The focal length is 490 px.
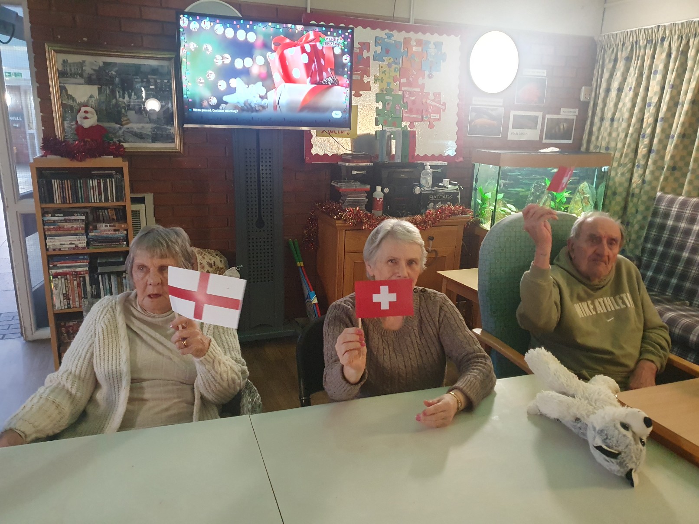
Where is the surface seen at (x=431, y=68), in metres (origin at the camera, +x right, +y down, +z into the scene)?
(0.62, -1.45, 3.69)

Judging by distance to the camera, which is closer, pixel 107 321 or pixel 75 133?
pixel 107 321

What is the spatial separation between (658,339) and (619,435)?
93 centimetres

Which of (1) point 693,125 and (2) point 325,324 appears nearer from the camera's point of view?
(2) point 325,324

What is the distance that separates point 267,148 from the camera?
322 cm

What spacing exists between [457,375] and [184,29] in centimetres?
243

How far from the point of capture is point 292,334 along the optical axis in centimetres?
353

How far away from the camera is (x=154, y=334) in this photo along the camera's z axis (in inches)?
59.2

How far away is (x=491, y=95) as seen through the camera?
395cm

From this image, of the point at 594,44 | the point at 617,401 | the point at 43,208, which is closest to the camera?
the point at 617,401

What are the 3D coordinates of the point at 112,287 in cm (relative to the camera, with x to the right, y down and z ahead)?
(-145, 16, 300)

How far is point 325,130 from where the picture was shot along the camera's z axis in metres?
3.40

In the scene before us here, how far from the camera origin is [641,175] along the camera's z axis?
370cm

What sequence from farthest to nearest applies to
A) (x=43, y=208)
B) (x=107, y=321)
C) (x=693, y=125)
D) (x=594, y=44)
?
(x=594, y=44)
(x=693, y=125)
(x=43, y=208)
(x=107, y=321)

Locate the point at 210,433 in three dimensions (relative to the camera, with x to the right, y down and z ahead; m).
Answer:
(-0.32, 0.40, 1.15)

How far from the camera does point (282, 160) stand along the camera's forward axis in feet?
10.7

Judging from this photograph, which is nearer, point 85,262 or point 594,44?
point 85,262

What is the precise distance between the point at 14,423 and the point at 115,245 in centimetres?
187

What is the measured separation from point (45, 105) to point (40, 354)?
156 centimetres

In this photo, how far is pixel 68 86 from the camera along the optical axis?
9.75ft

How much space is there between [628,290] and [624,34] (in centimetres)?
295

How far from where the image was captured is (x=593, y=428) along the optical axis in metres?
1.12

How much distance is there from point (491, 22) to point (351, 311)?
327 centimetres
